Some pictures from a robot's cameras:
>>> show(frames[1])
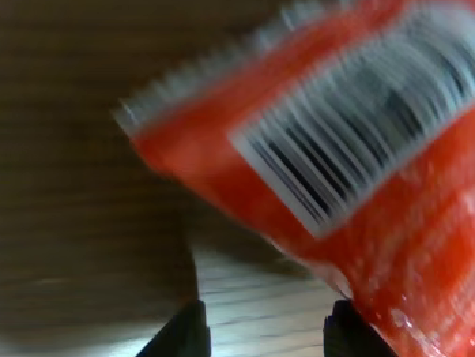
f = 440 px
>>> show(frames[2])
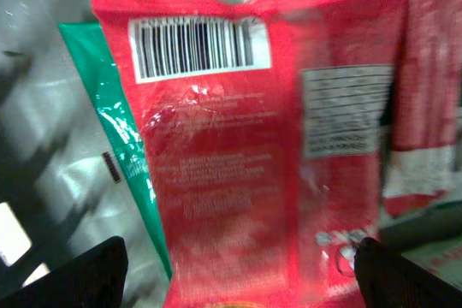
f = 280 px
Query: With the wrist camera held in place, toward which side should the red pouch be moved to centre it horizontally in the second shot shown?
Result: left
